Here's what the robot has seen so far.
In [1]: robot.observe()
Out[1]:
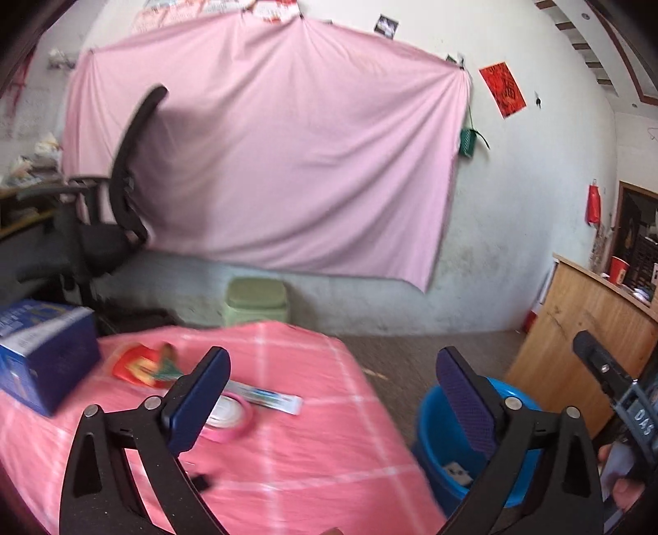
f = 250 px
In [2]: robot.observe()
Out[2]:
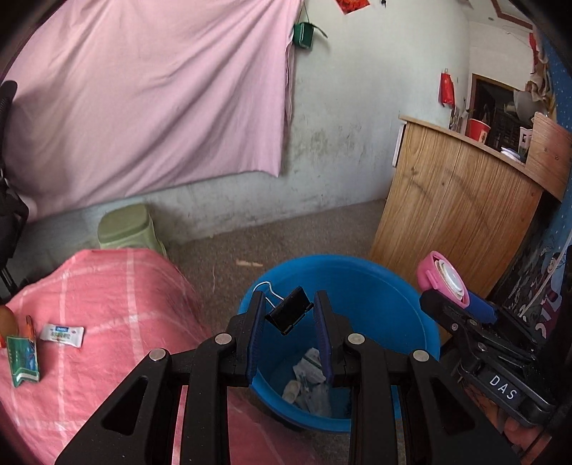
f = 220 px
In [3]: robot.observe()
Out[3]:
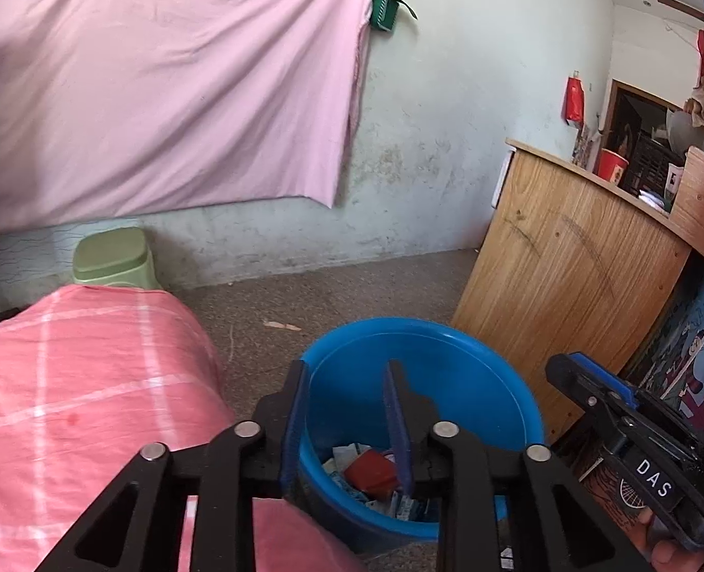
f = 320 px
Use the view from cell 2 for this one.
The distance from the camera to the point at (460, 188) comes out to three hundred eighty-seven millimetres.
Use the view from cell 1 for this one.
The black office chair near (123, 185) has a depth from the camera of five hundred eighteen millimetres.
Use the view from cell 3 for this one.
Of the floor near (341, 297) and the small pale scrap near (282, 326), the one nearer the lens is the small pale scrap.
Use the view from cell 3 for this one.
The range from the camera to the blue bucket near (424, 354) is four hundred two millimetres.
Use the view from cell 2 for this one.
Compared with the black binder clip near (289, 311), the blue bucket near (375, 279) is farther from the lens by two hundred twenty-three millimetres.
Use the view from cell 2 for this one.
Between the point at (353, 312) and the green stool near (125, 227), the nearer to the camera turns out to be the point at (353, 312).
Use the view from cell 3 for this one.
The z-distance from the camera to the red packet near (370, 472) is four hundred thirteen millimetres.
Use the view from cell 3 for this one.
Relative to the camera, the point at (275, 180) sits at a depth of one thousand seventeen millimetres.
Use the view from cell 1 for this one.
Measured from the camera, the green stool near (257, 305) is eight hundred fifty-five millimetres away.
